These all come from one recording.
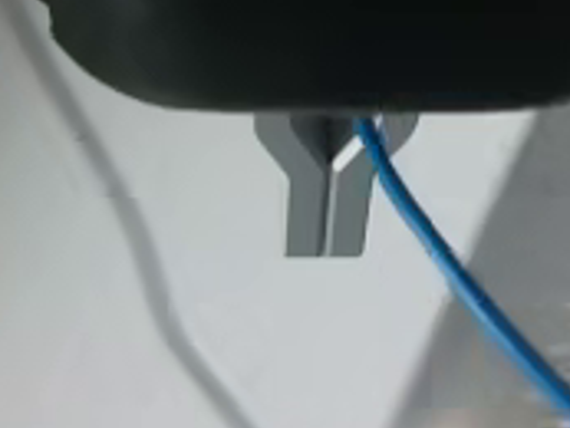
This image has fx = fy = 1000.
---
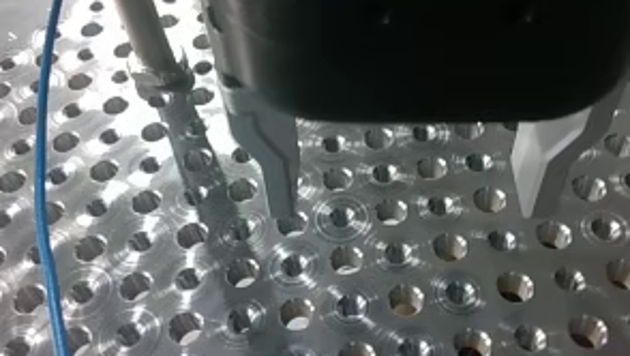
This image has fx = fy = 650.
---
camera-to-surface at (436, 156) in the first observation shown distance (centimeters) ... 46.4
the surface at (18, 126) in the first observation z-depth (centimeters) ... 57.9
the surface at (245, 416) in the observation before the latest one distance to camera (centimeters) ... 42.9
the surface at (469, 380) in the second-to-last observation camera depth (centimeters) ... 39.6
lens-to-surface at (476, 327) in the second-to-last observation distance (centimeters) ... 40.7
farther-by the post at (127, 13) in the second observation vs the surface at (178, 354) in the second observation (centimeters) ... 4.1
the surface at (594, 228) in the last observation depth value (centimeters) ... 17.5
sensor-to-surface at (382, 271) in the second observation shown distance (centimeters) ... 17.3
